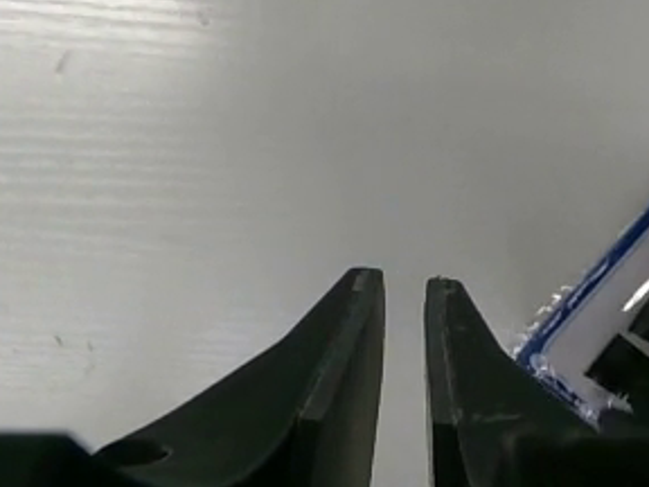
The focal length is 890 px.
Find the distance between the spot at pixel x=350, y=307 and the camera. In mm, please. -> 126 millimeters
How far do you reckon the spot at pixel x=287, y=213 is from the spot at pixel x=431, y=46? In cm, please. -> 8 centimeters
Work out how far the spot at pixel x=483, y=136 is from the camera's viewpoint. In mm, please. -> 327 millimeters
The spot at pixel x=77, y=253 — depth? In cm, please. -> 33 centimeters
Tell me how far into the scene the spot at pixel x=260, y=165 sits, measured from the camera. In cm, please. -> 32 centimeters
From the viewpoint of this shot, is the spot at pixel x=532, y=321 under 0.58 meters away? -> yes
